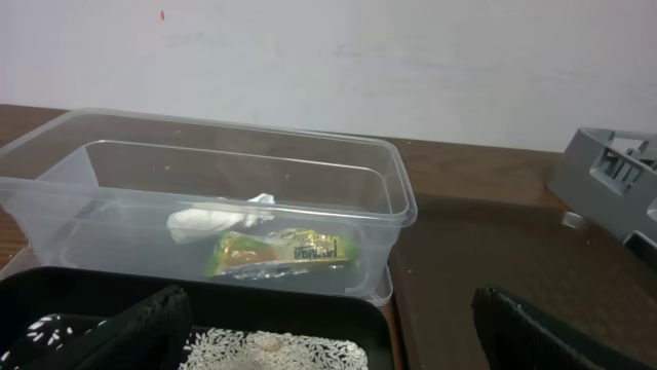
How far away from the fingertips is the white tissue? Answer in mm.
Around 185 millimeters to the white tissue.
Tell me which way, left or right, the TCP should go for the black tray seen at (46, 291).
left
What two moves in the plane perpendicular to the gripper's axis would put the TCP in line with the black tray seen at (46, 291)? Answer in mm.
You'd move 205 millimeters to the left and 102 millimeters down.
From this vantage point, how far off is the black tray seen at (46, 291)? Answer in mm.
239 millimeters or so.
